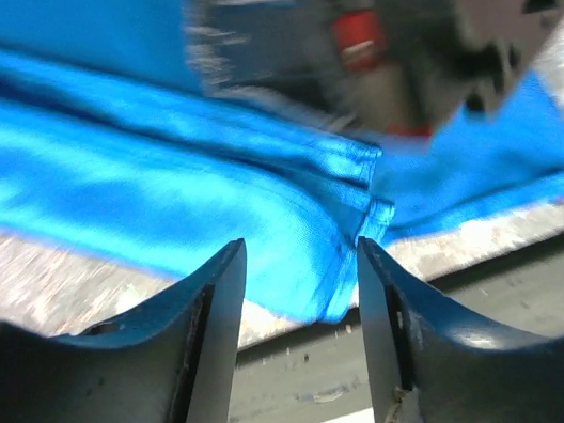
> How far sideways must you move the gripper to be aligned with the blue cloth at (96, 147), in mm?
left 75
> Give the along-axis distance from the fingertip plane to the blue cloth. (in mm)
31
